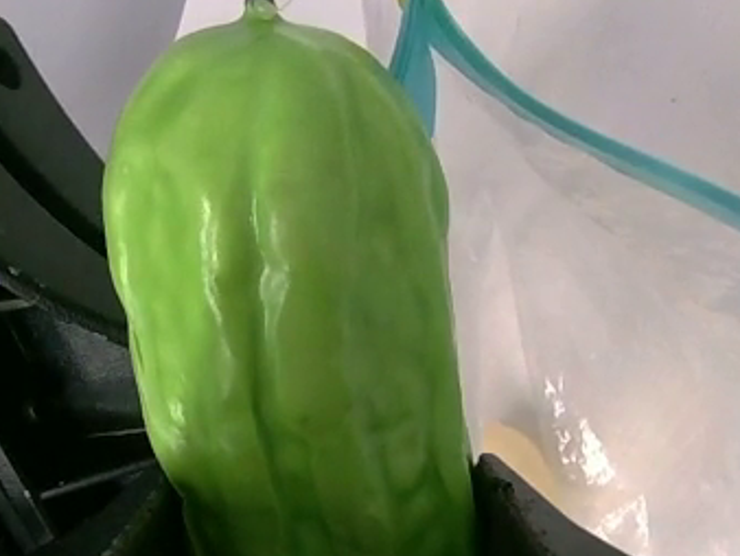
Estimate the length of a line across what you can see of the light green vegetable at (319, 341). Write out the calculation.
Actual size ≈ 4.5 cm
Edge pixels: (135, 358), (451, 330)
Size in pixels = √((451 − 135)² + (358 − 330)²) = 317 px
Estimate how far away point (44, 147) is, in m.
0.16
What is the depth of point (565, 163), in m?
0.36
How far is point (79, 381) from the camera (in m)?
0.16
